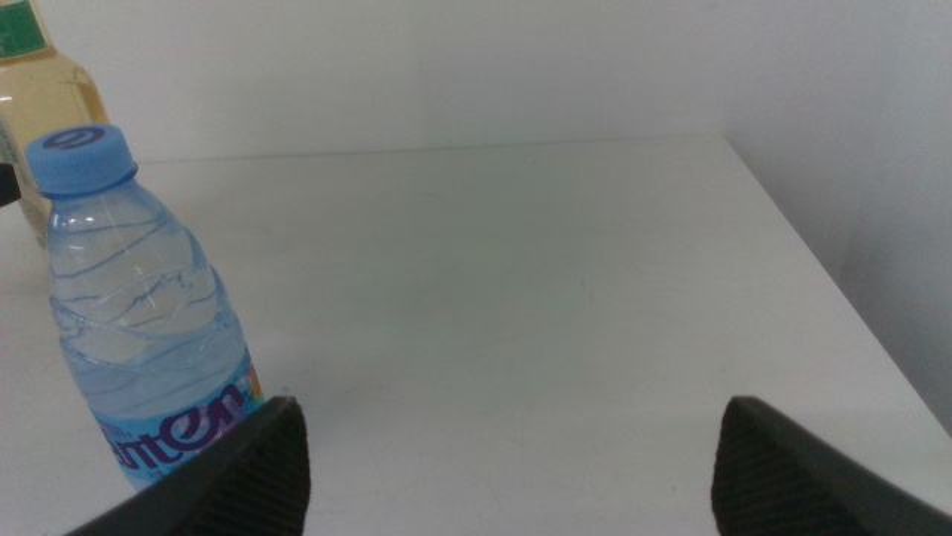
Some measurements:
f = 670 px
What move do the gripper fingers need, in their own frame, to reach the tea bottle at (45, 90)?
Your fingertips get to the tea bottle at (45, 90) if you move the hand 261 mm to the left, 35 mm up and 305 mm forward.
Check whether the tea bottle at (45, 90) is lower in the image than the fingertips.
No.
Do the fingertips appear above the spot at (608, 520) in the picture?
Yes.
